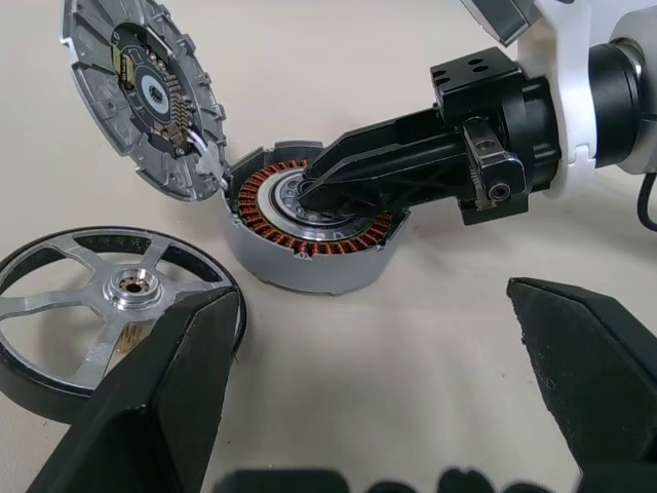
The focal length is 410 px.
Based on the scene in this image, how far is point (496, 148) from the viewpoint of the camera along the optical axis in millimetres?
132

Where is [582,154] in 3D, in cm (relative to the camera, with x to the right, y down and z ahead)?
(9.1, -3.4, 14.4)

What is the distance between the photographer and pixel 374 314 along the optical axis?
18.0 cm

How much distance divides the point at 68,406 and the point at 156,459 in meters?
0.06

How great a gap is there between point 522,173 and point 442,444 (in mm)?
98

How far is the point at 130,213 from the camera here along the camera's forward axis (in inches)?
7.31

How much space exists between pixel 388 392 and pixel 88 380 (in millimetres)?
101

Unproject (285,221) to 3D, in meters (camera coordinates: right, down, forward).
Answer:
(-0.019, -0.012, 0.178)

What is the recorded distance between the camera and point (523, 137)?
14.5cm

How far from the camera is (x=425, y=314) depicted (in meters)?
0.19

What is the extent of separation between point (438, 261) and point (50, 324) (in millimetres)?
171

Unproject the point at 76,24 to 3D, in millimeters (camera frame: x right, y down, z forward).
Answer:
(-70, -63, 112)

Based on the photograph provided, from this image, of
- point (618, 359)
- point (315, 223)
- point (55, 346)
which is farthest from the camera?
point (315, 223)

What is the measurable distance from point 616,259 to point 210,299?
0.25 m

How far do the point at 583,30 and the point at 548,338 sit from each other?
0.341 feet

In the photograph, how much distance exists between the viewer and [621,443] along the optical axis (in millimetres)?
65

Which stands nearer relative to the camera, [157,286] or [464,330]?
[157,286]

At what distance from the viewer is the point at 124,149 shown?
124 millimetres

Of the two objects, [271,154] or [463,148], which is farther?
[271,154]

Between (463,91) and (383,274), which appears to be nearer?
(463,91)

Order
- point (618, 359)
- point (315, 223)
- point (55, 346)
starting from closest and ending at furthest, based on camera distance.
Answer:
1. point (618, 359)
2. point (55, 346)
3. point (315, 223)

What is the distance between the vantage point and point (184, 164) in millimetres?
155

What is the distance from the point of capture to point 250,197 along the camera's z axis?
0.19 meters
